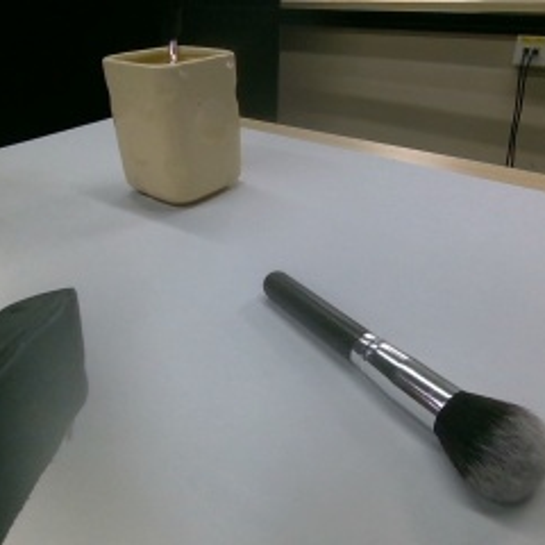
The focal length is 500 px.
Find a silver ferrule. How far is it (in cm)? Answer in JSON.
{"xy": [418, 389], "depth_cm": 19.9}
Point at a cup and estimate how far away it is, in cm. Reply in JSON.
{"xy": [173, 105], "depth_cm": 35.4}
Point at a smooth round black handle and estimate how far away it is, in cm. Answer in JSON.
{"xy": [314, 312], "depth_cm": 24.9}
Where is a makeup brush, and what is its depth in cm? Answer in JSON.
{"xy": [493, 437], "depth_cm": 16.8}
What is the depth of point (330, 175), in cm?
44.7
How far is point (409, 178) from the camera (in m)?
0.436
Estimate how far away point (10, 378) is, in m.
0.065
